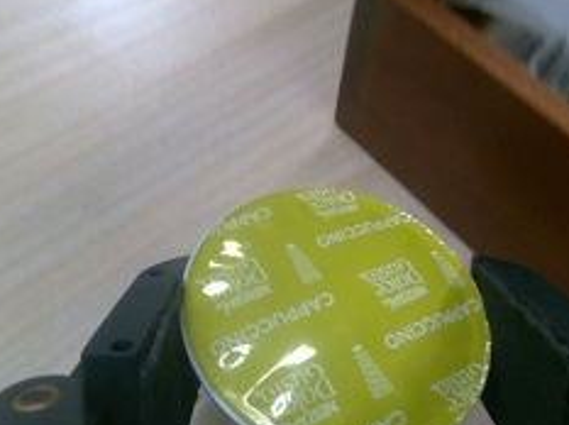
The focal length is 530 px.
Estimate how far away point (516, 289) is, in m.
0.08
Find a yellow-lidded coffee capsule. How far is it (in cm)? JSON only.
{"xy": [335, 326], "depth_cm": 7.7}
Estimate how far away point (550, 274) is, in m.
0.13
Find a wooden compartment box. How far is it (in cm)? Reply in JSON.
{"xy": [536, 177], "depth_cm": 11.5}
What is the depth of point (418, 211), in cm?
15.3
